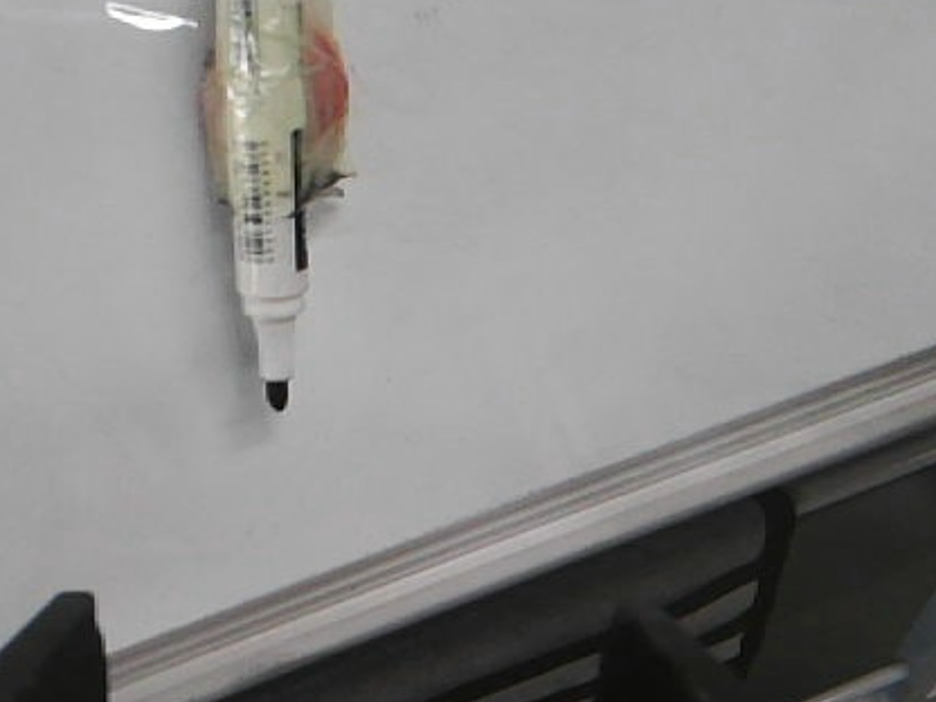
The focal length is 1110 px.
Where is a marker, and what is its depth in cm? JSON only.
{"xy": [257, 136], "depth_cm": 21.5}
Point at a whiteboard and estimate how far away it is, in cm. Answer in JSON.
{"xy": [712, 203], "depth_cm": 26.3}
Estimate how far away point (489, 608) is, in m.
0.372
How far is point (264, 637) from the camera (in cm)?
26.1
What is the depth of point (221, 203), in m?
0.231
